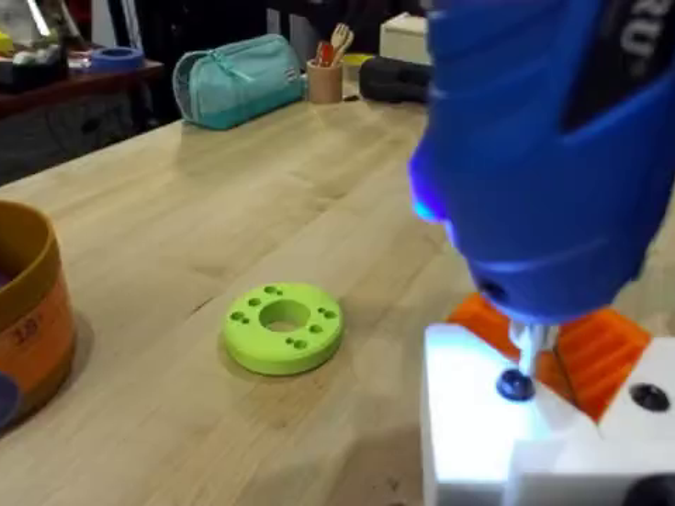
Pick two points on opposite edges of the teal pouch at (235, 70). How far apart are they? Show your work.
Real size ≈ 10.9 cm
Edge pixels: (229, 44), (246, 120)
Size in pixels = √((246 − 229)² + (120 − 44)²) = 78 px
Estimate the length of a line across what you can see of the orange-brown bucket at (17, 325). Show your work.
Real size ≈ 14.1 cm
Edge pixels: (15, 204), (15, 420)
Size in pixels = 420 − 204 = 216 px
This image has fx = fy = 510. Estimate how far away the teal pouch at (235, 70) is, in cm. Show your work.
Distance = focal length × real size / size in pixels = 510 × 10.9 / 78 = 71.3 cm
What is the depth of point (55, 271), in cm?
31.5
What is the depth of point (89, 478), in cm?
29.0
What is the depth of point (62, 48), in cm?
116.2
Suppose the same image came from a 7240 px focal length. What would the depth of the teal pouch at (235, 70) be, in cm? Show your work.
Distance = focal length × real size / size in pixels = 7240 × 10.9 / 78 = 1011.7 cm
